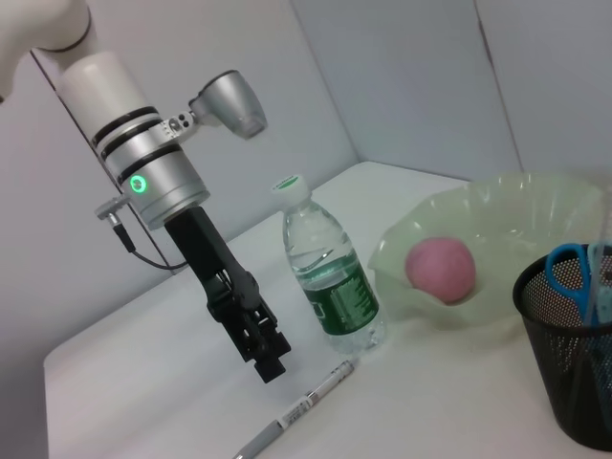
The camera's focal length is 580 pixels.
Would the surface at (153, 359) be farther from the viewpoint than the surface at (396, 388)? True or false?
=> true
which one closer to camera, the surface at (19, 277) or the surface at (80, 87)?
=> the surface at (80, 87)
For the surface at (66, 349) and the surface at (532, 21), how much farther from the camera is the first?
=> around 29.6 cm
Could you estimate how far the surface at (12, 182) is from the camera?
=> around 80.1 cm
